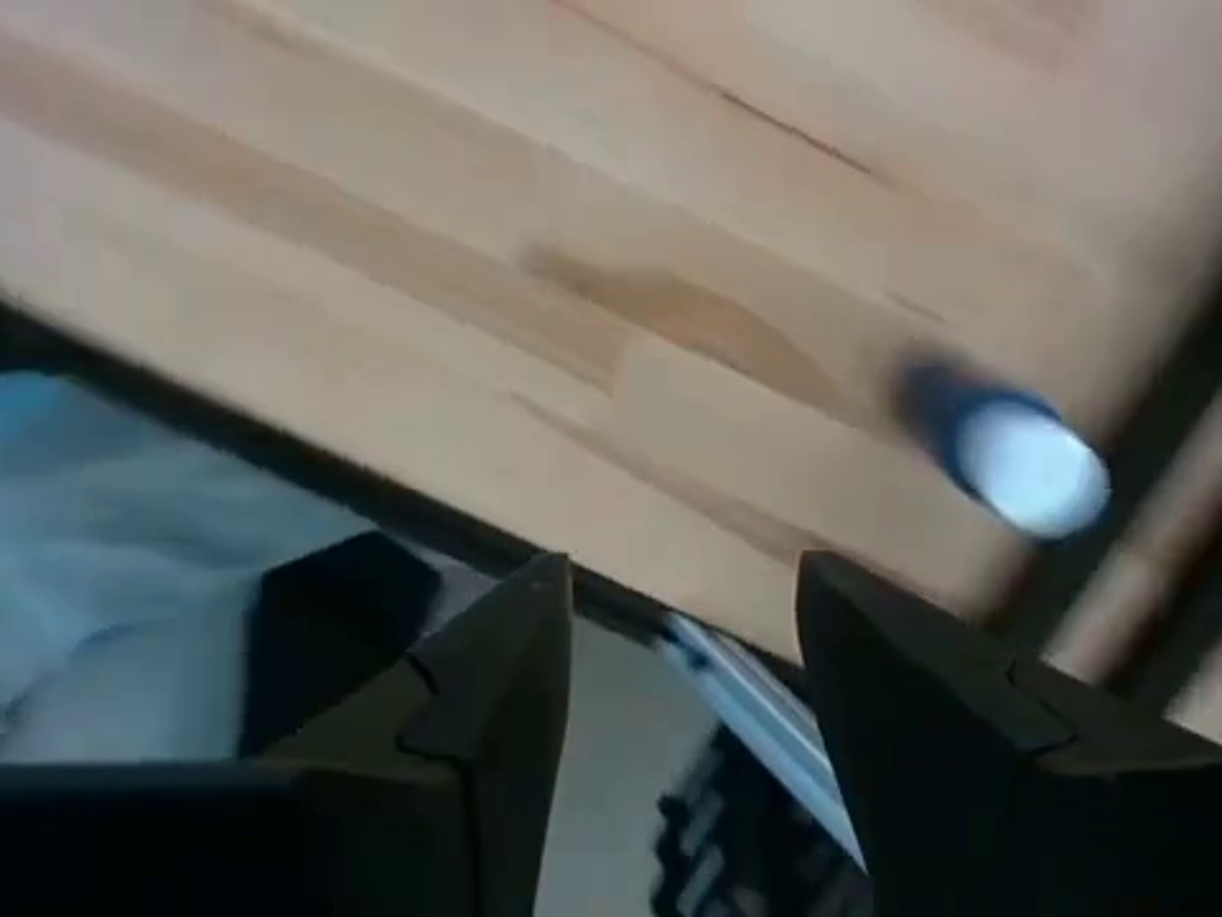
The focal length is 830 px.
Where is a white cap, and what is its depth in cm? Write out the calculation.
Pixel: (1032, 469)
Endpoints: (975, 413), (1085, 523)
Size in pixels = sqrt((1085 - 975)^2 + (523 - 413)^2) = 156 px
Actual size ≈ 4.0 cm
Distance = focal length * actual size / size in pixels = 830 * 4.0 / 156 = 21.3 cm
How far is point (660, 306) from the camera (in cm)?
30.6
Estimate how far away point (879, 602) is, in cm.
9.0
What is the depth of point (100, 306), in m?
0.33
